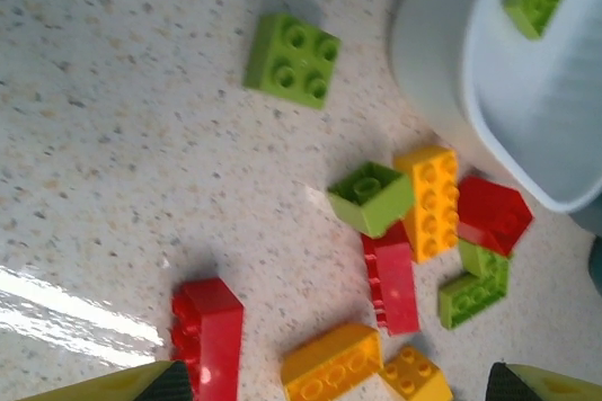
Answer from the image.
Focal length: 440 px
Input: Wedging a spacer between the orange-yellow brick seen at (x=330, y=372) and the red brick seen at (x=206, y=348), should it be placed just left or right of the red brick seen at (x=206, y=348) in the image?
Output: right
Input: Which side of the orange-yellow brick seen at (x=330, y=372), right or left from the camera's view, is nearer to the red brick seen at (x=206, y=348) for a hand to reach in?
Output: left
